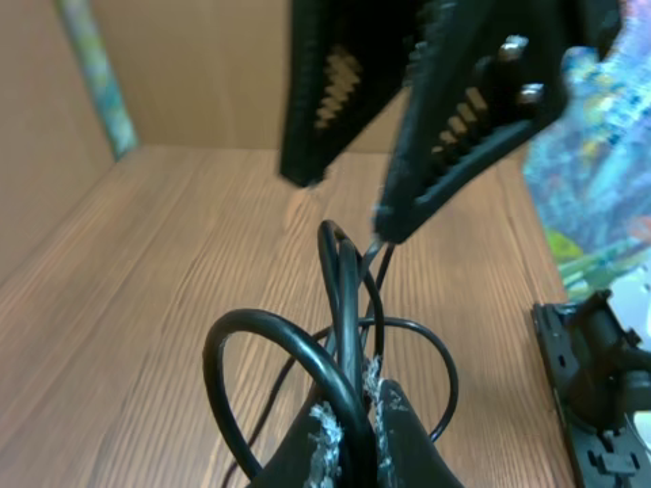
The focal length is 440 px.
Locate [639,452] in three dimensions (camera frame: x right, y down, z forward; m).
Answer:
(0.305, 0.203, 0.397)

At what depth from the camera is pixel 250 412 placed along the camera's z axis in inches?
19.40

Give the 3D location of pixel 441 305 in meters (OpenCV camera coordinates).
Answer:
(0.158, 0.084, 0.589)

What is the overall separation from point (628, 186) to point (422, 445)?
1039mm

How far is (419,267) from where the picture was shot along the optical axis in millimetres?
645

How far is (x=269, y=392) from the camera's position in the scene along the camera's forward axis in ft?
1.671

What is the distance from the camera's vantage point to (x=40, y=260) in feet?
2.297

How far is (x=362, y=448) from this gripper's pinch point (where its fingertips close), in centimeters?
1.5

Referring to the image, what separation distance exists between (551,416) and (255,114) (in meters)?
0.719

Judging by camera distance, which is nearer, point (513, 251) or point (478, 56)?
point (478, 56)

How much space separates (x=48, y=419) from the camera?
505 millimetres

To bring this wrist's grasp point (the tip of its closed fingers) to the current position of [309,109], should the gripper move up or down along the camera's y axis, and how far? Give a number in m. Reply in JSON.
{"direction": "up", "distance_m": 0.082}

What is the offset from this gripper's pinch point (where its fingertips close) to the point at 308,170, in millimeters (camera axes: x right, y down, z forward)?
(-14, -62, 74)

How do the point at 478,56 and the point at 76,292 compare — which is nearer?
the point at 478,56

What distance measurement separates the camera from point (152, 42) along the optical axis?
813mm

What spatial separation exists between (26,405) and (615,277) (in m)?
1.188

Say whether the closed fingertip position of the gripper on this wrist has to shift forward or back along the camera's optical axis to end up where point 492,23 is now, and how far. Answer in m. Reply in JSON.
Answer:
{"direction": "forward", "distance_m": 0.019}

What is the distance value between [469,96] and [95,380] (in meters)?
0.547

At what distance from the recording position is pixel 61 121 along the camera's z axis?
0.765m

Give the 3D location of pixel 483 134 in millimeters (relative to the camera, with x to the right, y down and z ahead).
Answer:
(53, -37, 145)

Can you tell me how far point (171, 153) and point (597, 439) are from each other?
0.861m

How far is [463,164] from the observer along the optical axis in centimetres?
14.1

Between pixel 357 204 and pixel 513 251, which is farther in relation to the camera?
pixel 357 204

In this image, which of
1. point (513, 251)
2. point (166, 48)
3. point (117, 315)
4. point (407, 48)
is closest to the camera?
point (407, 48)

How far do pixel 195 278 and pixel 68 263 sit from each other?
201mm

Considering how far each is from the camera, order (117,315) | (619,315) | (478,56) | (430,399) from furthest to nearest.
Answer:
(117,315) → (430,399) → (619,315) → (478,56)

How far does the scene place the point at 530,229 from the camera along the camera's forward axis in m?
0.696
